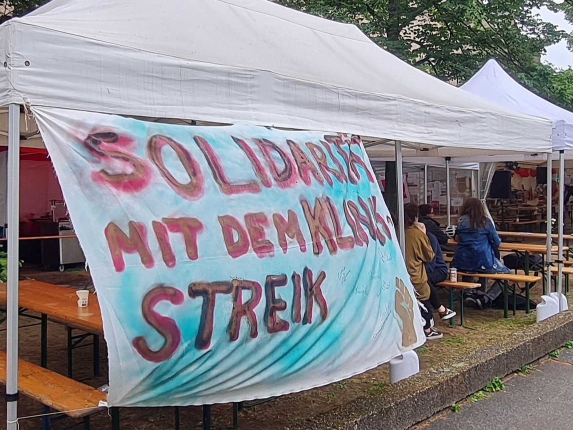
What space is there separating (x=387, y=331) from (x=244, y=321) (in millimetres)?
1283

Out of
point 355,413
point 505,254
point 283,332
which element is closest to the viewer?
point 283,332

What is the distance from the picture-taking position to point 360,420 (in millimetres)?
3836

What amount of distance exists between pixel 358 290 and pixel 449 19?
30.0ft

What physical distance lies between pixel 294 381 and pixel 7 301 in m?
1.59

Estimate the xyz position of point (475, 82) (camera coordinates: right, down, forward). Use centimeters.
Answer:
(296, -209, 926)

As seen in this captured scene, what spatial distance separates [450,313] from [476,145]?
88.9 inches

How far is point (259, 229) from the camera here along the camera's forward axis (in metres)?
3.26

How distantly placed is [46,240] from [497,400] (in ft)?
28.0

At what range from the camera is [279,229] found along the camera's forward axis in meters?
3.38

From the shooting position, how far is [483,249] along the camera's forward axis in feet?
23.3

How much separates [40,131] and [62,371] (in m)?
3.12

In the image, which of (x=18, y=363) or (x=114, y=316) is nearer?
(x=114, y=316)

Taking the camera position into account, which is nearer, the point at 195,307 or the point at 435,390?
the point at 195,307

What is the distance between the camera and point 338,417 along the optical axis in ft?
12.5

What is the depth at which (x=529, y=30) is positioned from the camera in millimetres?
12583

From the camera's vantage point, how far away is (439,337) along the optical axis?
6107 millimetres

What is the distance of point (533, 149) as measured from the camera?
634 cm

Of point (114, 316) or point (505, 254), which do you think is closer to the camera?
point (114, 316)

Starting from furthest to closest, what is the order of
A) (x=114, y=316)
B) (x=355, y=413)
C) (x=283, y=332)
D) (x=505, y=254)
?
(x=505, y=254) > (x=355, y=413) > (x=283, y=332) > (x=114, y=316)

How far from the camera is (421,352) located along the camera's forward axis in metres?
5.55

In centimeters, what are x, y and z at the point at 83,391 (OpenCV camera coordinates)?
(-109, 94, 309)

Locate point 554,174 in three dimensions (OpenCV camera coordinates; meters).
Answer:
(6.84, -1.04, 15.26)
